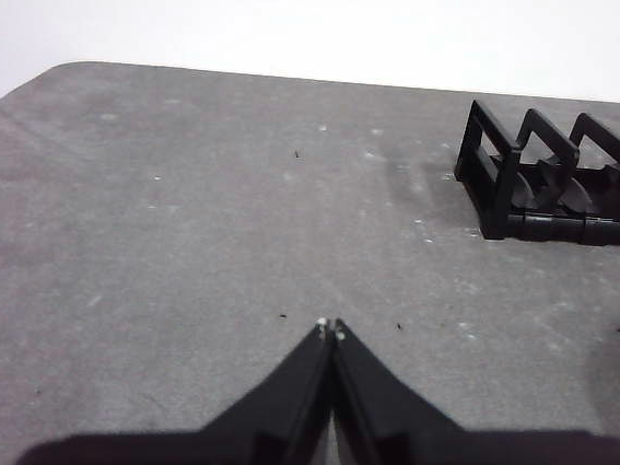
Q: In terms of distance to the camera, which is greater: the surface at (37, 47) or the surface at (463, 382)? Answer in a sentence.
A: The surface at (37, 47) is further.
Q: Which sits further from the lens, the surface at (161, 262) or the surface at (317, 9)? Answer in a sentence.
A: The farther one is the surface at (317, 9).
Q: Report the depth difference of the surface at (61, 49) with respect to the surface at (428, 341). Answer in a sentence.
A: It's 41.6 centimetres farther away.
Q: Give an estimate of the distance between the surface at (37, 47) and the surface at (428, 341). Tell me briefly.
A: Best guess: 69.3 centimetres.
Q: What's the distance to the surface at (269, 396) from the camera position? Answer in a sentence.
A: It's 9.0 centimetres away.
Q: Give me the direct distance from the surface at (61, 49) to the surface at (269, 396). Tell me briefly.
A: Best guess: 76.8 centimetres.
